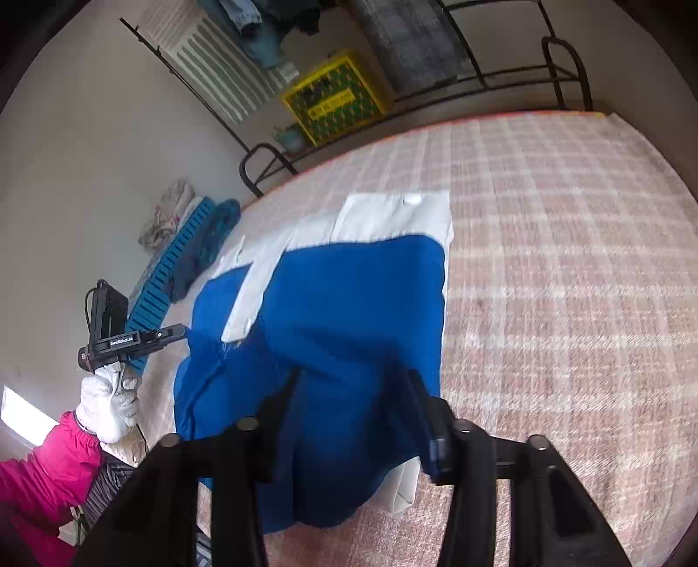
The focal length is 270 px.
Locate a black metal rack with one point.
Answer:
(563, 57)

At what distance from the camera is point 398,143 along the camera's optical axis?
40.3cm

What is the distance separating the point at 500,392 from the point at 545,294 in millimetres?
80

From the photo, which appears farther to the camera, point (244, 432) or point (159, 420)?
point (159, 420)

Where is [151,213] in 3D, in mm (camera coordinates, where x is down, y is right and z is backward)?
(-748, -1693, -1710)

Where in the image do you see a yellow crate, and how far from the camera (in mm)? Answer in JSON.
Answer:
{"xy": [336, 98], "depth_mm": 744}

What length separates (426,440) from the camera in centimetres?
7.1

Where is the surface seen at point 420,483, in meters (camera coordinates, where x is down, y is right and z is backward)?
(0.119, 0.045, -0.142)

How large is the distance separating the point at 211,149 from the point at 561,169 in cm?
205.9

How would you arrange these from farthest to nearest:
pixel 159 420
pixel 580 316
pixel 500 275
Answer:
1. pixel 159 420
2. pixel 500 275
3. pixel 580 316

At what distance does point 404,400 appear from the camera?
100mm

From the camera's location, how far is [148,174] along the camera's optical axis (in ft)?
5.668

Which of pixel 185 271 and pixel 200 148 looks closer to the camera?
pixel 185 271

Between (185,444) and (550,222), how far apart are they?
288 millimetres

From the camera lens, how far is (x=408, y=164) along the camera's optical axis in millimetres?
342

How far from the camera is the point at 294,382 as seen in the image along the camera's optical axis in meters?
0.102

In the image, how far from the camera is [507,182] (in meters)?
0.233

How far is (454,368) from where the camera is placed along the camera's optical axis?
0.566 feet

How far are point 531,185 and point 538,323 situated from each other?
162 millimetres

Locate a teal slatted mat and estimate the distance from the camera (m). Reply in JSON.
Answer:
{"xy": [150, 304], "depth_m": 1.568}
